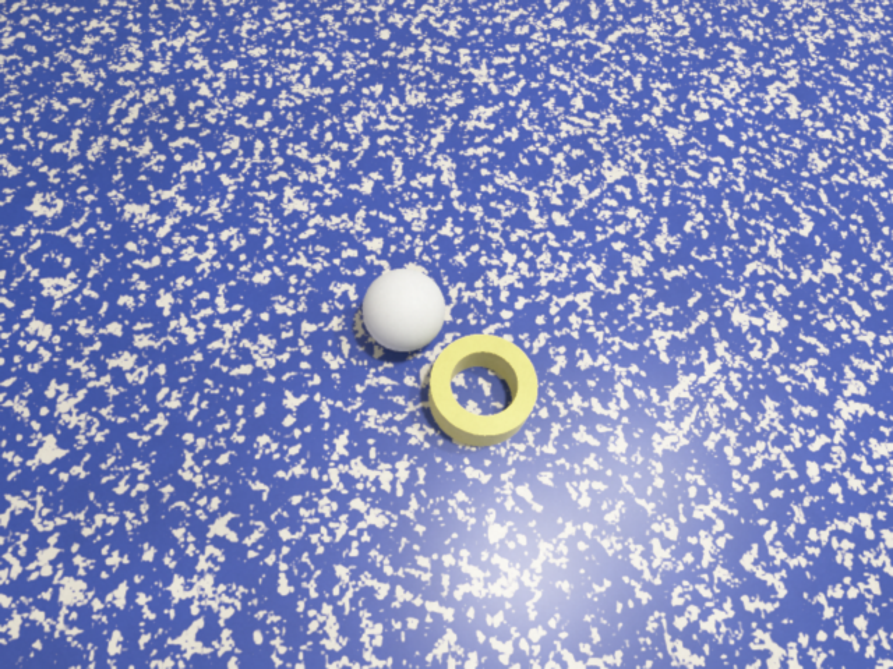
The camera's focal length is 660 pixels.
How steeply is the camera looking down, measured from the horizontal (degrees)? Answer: 65
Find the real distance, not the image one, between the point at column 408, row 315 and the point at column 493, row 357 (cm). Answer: 4.8
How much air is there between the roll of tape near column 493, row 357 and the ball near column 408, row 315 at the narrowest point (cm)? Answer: 0.8
